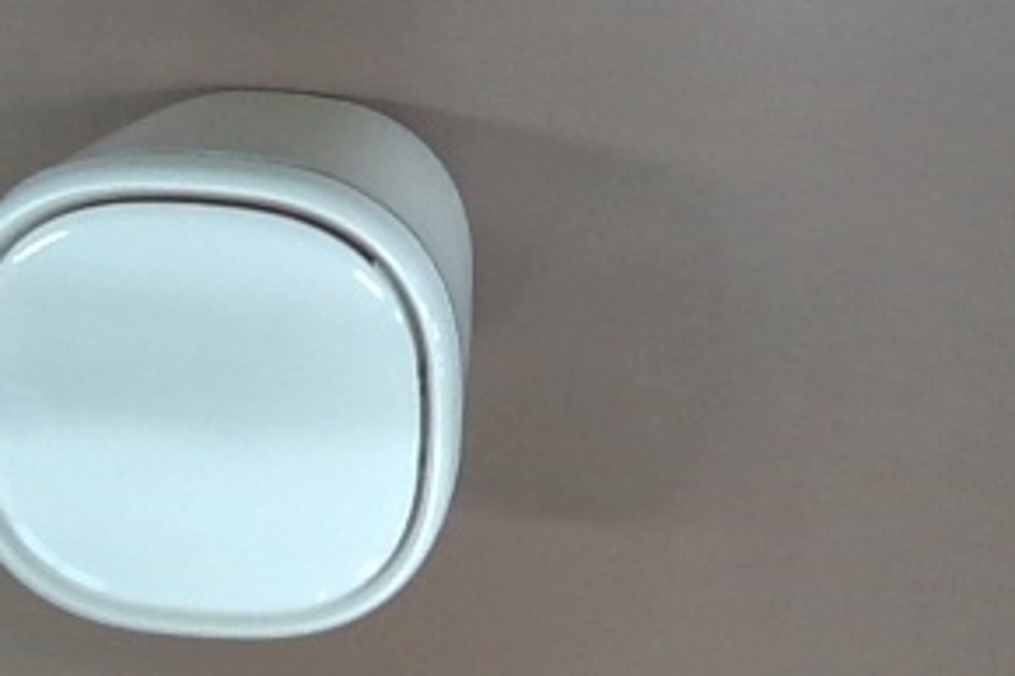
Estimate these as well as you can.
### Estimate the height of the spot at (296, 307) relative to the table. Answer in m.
around 0.140 metres

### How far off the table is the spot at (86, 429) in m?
around 0.140 metres

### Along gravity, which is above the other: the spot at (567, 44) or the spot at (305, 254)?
the spot at (305, 254)

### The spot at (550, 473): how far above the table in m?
around 0.000 metres

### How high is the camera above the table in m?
around 0.456 metres

